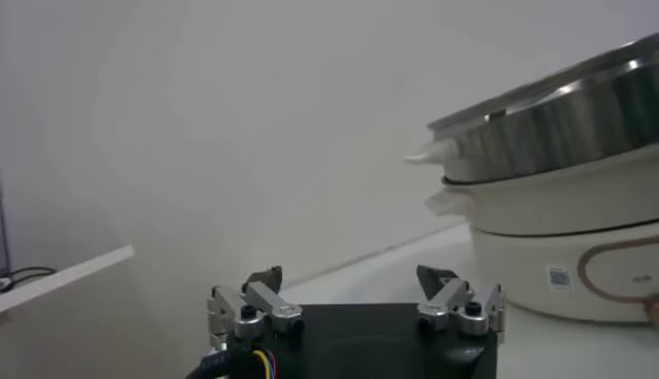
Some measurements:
The distance between the lens and the surface at (337,117) is 692 millimeters.
Of the surface at (525,205) and the surface at (173,349), the one sitting further away is the surface at (173,349).
The surface at (423,209) sits 721 millimeters from the camera.
Measured from the camera, the surface at (403,261) is 644 millimeters away.
The distance separating the surface at (347,150) and the surface at (173,349) is roughly 584 millimeters.
Seen from the camera, the surface at (347,150) lies at a depth of 701 millimeters.
The surface at (61,326) sits 731 millimeters from the camera.
